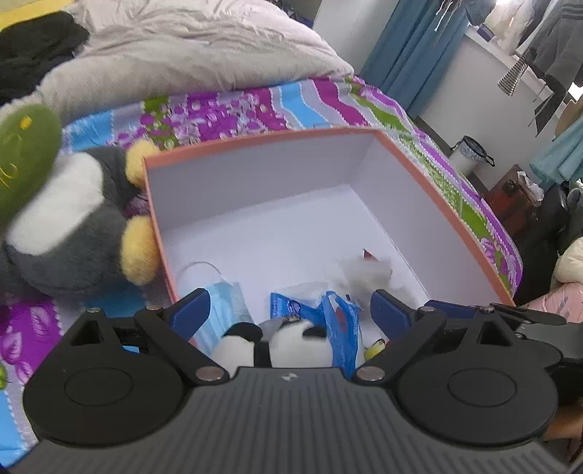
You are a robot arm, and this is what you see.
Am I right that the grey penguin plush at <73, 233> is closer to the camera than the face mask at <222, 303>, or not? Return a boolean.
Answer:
True
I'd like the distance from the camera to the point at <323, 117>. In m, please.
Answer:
The depth is 0.534 metres.
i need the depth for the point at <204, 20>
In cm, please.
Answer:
About 60.6 centimetres.
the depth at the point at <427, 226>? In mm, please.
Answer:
329 millimetres.
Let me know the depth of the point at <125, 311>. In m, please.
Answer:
Roughly 0.242 metres from the viewpoint.
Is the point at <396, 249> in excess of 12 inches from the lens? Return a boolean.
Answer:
True
